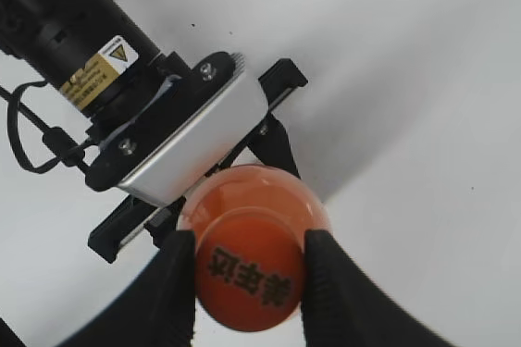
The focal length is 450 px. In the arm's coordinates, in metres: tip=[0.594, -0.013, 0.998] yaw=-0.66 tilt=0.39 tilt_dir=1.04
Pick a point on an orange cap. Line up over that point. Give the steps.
Orange cap: pixel (251, 274)
Going straight down, the gripper lands at: (251, 265)
Offset right in the image ≈ 0.000 m
Offset up in the image ≈ 0.001 m
Image right, in the arm's axes = (cos(yaw), sin(yaw)) = (cos(-0.66), sin(-0.66)) = (0.790, -0.613)
Image up, in the arm's axes = (-sin(yaw), cos(yaw)) = (0.613, 0.790)
Move = offset right × image right + offset up × image up = 0.000 × (0.790, -0.613) + 0.001 × (0.613, 0.790) = (0.001, 0.001) m
Goal = tip + move = (0.594, -0.013) + (0.001, 0.001) = (0.595, -0.012) m
Distance to move = √(0.001² + 0.001²) = 0.001 m
Lined up to begin with (within 0.02 m)? 0.001 < 0.02, so yes
